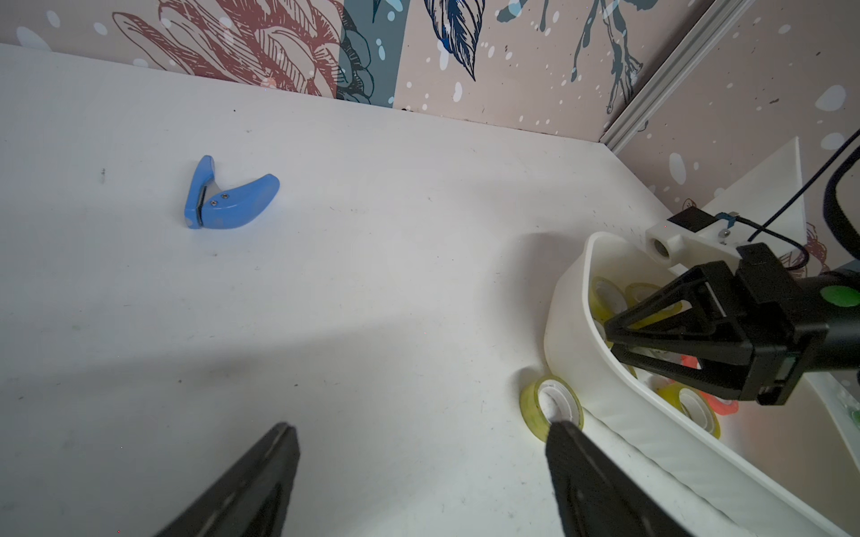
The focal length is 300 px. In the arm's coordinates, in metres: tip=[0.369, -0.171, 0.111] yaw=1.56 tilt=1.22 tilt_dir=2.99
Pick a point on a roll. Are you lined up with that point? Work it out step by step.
Roll: at (548, 398)
Going straight down, the gripper lands at: (359, 482)
Error right in the image: about 0.141 m
Error up in the image: about 0.058 m
Image right, in the arm's axes = (cos(yaw), sin(yaw)) = (cos(1.56), sin(1.56)) = (0.011, 1.000)
Image up, in the arm's axes = (-sin(yaw), cos(yaw)) = (-1.000, 0.011)
Move = error right * image right + error up * image up = 0.141 * (0.011, 1.000) + 0.058 * (-1.000, 0.011) = (-0.056, 0.142) m
Target = tip + move = (0.369, -0.171) + (-0.056, 0.142) = (0.313, -0.029) m
Distance to move = sqrt((-0.056)^2 + 0.142^2) = 0.153 m
Lined up (within 0.02 m)? 0.153 >= 0.02, so no
